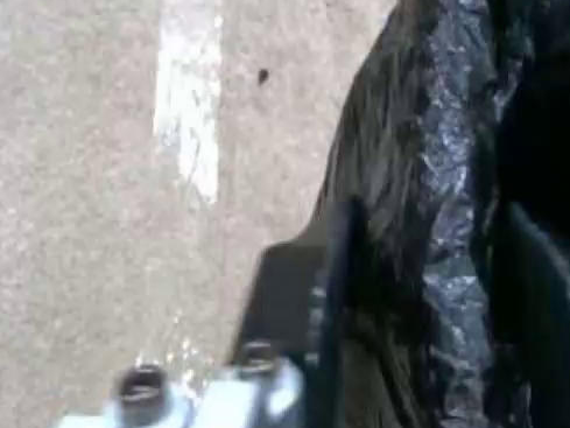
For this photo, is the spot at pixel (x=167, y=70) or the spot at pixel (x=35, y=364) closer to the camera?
the spot at pixel (x=35, y=364)
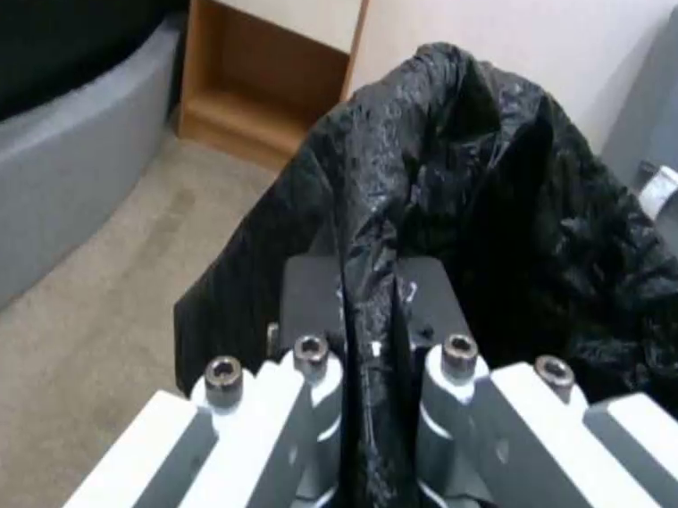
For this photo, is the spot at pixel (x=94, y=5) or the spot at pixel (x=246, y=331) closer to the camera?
the spot at pixel (x=246, y=331)
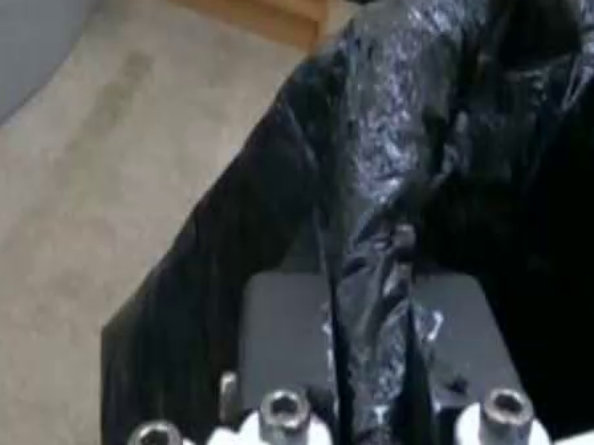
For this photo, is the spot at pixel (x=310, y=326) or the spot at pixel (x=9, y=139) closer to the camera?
the spot at pixel (x=310, y=326)
